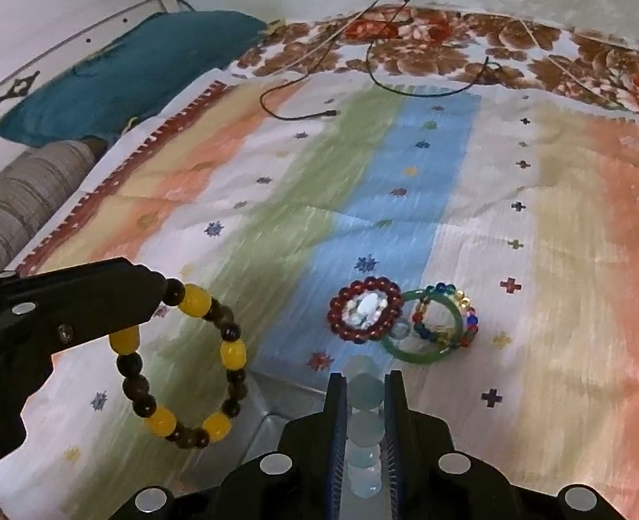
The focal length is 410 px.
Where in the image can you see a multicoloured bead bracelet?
(454,314)

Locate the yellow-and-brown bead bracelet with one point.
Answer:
(181, 367)

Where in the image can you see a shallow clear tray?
(274, 426)

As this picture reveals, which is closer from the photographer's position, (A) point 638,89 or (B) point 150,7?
(A) point 638,89

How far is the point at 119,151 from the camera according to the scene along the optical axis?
27.69 inches

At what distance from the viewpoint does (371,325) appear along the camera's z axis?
0.345m

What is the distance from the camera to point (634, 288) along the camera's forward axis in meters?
0.306

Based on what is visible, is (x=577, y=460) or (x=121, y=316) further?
(x=577, y=460)

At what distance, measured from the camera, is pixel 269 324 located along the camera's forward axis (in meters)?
0.367

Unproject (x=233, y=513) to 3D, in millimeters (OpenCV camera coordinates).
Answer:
(-17, 45, 62)

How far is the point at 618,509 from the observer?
0.604ft

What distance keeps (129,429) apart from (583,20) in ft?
3.620

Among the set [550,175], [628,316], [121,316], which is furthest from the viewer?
[550,175]

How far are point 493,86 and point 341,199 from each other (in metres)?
0.421

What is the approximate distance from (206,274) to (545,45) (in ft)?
2.669

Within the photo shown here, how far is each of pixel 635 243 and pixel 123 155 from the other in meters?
0.824

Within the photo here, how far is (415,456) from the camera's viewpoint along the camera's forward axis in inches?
2.97

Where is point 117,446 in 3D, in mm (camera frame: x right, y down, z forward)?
(-180, 154, 292)

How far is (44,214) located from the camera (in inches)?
23.70

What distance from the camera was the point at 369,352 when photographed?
0.328 metres
